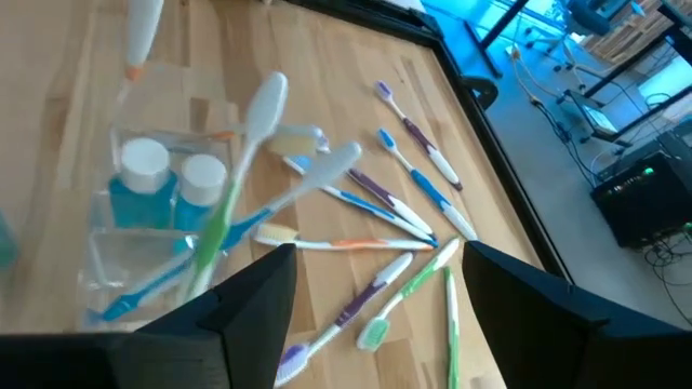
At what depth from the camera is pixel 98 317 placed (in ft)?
0.697

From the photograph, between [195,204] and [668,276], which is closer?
[195,204]

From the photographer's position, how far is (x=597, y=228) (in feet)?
8.022

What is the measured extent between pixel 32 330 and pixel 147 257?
0.067 metres

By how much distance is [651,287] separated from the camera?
7.852 feet

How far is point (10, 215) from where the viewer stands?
8.65 inches

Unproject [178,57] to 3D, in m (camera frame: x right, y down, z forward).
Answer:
(-0.177, -0.139, 0.352)

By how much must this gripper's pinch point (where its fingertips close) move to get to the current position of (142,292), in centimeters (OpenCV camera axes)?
(-13.4, 3.8, 9.3)

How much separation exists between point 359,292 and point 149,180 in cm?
18.9

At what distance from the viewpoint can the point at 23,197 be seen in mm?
228

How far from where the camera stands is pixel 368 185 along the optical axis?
0.369 m

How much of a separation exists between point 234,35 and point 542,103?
327.0cm

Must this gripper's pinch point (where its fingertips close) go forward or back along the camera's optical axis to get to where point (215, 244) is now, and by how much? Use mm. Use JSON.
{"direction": "forward", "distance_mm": 70}

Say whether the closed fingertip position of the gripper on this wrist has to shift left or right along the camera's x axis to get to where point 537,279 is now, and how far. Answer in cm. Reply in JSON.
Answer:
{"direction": "right", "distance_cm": 3.1}

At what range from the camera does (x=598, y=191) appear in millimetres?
2637

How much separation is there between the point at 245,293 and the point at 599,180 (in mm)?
3340

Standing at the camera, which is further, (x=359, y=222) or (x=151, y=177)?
(x=359, y=222)

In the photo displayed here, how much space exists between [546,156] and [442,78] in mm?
2429

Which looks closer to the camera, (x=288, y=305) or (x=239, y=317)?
(x=239, y=317)

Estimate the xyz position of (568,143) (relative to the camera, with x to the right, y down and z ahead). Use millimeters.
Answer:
(1802, -431, 2913)

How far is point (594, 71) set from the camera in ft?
11.751

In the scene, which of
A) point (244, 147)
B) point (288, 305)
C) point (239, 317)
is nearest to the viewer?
point (239, 317)

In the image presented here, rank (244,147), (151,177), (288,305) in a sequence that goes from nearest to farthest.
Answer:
(288,305), (244,147), (151,177)

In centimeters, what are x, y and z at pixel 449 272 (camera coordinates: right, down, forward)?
(9.8, 8.0, 35.7)

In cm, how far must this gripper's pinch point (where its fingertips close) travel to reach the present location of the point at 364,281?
21.1

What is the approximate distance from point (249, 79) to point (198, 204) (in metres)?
0.228

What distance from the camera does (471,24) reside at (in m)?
3.263
